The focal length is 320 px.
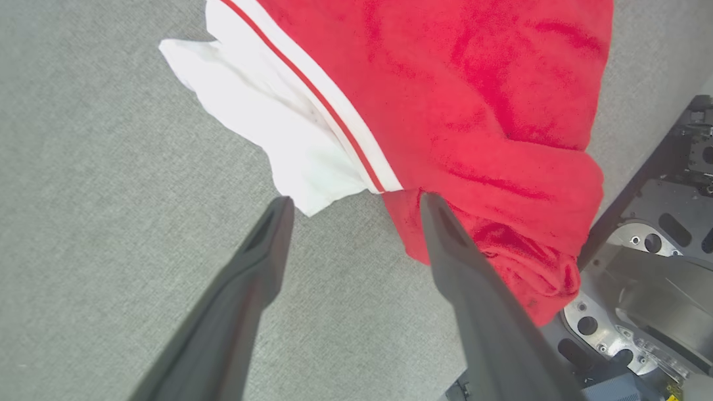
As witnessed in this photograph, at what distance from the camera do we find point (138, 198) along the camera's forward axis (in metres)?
0.22

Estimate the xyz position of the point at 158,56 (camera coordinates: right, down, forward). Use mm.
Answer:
(-129, -94, 209)

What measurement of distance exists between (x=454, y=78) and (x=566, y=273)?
137 millimetres

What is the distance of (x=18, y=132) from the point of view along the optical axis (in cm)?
22.2

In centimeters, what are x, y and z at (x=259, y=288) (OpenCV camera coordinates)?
(-2.4, 2.1, 8.2)

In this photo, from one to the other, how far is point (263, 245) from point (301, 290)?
0.14 meters

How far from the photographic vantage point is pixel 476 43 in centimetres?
18.8

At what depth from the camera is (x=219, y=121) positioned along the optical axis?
21.0cm

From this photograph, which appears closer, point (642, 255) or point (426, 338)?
point (426, 338)

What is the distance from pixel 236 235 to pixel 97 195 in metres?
0.10

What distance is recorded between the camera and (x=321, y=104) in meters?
0.19

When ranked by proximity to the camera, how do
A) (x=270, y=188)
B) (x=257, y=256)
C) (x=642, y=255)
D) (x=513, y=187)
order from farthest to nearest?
(x=642, y=255)
(x=270, y=188)
(x=513, y=187)
(x=257, y=256)

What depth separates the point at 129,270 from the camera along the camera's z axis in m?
0.22

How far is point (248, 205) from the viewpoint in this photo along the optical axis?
0.702 feet

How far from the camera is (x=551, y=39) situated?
0.605 feet

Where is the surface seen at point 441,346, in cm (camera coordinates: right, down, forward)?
(6.1, 10.4, 23.2)

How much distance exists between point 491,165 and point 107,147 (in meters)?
0.24

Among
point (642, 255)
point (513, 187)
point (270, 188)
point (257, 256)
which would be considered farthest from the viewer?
point (642, 255)

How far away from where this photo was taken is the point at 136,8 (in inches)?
8.20

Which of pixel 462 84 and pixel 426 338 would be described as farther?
pixel 426 338

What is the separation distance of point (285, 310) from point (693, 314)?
0.40 meters

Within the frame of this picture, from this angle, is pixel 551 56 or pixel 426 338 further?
pixel 426 338

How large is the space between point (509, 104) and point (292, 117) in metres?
0.14
